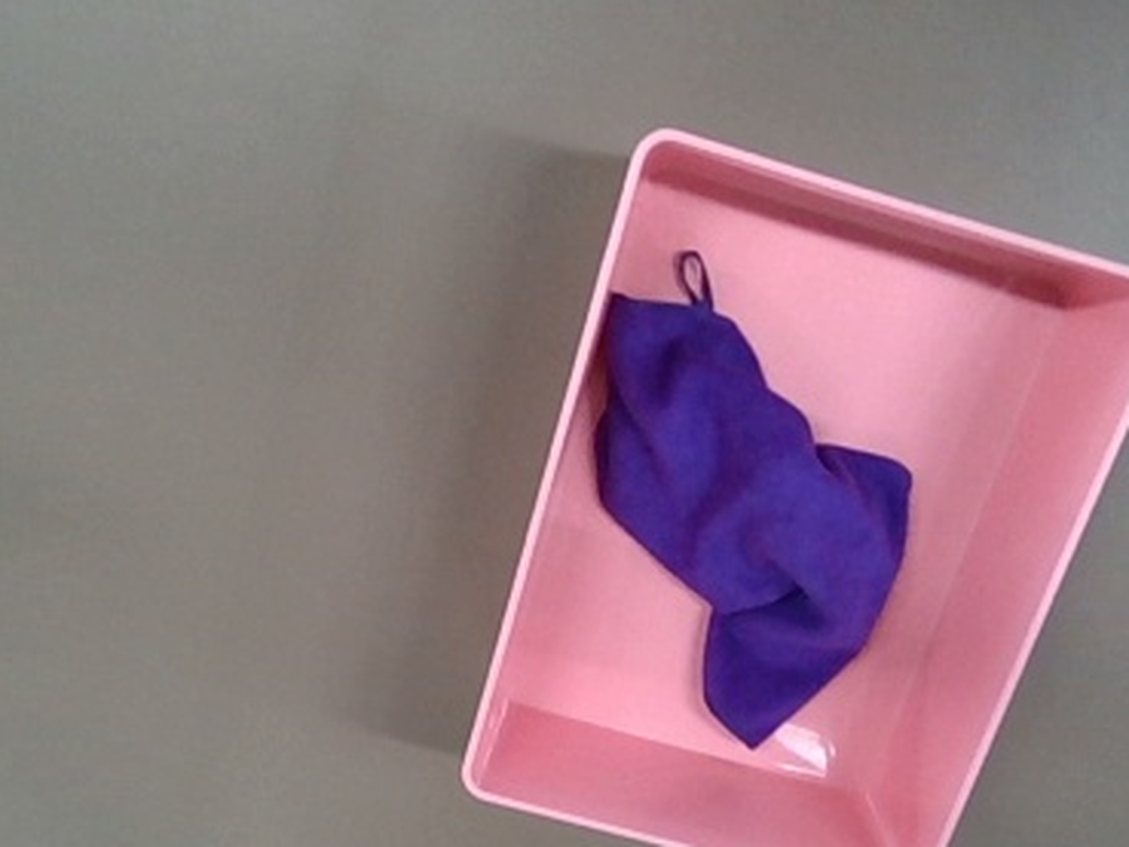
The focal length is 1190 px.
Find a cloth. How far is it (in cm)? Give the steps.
Pixel: (754, 503)
Edge pixels: (608, 388), (864, 647)
Size in the image = √((864 - 608)² + (647 - 388)²) = 364 px
Physical size ≈ 19.0 cm
Distance = focal length × physical size / size in the image = 1190 × 19.0 / 364 = 62.1 cm
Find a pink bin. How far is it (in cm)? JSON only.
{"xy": [1011, 616], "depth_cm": 56.6}
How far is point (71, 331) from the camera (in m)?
0.62
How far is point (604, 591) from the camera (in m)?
0.66
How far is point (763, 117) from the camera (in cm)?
57.6
